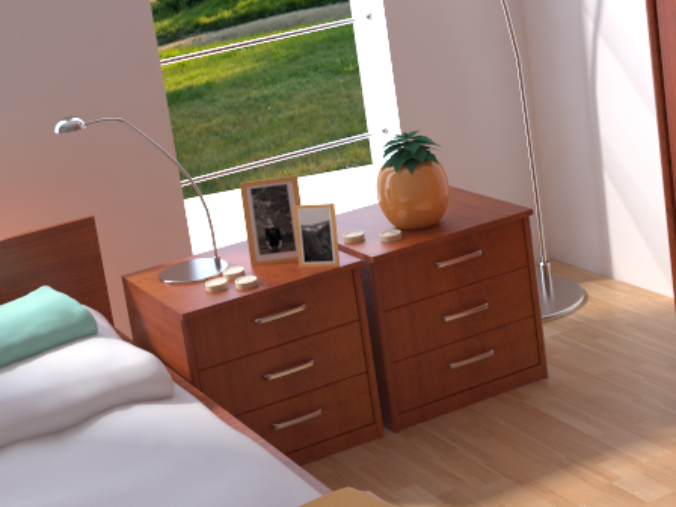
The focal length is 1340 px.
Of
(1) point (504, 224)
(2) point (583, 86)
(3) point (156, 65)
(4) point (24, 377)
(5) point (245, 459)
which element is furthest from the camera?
(2) point (583, 86)

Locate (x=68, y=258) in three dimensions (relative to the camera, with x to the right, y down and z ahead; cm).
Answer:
(-64, 1, 315)

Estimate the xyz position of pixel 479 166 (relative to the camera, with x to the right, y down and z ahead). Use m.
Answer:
(0.41, -0.26, 3.97)

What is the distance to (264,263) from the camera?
10.0ft

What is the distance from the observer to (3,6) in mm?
3194

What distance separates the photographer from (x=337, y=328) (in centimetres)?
302

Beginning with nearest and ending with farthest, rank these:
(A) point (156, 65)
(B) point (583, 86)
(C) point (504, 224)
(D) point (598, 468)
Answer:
(D) point (598, 468)
(C) point (504, 224)
(A) point (156, 65)
(B) point (583, 86)

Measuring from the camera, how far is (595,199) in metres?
3.90

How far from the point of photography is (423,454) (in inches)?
119

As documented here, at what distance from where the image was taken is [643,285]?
12.5 feet

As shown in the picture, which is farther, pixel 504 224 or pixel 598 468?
pixel 504 224

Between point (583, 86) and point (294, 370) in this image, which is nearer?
point (294, 370)

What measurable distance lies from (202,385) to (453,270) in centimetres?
66

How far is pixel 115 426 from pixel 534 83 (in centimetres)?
193

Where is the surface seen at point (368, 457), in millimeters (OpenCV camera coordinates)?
(65, 450, 3040)

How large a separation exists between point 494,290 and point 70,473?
1182mm

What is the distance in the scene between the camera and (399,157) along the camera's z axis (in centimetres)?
312

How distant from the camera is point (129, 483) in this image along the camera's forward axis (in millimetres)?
2379

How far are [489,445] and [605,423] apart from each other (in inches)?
10.4

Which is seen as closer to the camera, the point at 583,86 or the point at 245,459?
the point at 245,459

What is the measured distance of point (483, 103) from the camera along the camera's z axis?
393 centimetres

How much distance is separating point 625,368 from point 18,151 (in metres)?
1.57

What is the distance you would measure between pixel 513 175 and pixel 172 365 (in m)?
1.48
